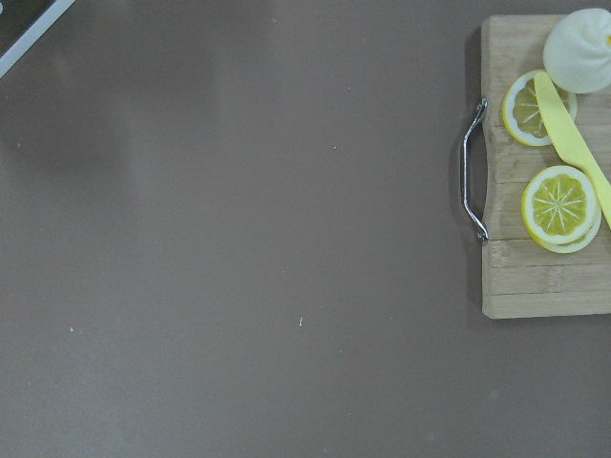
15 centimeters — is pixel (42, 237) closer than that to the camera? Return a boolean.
False
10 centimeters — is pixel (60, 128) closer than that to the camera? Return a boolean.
False
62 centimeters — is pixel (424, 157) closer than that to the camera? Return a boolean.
True
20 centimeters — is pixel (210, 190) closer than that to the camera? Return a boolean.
False
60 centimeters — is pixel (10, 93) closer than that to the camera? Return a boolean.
True
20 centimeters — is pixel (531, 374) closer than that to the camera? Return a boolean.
False
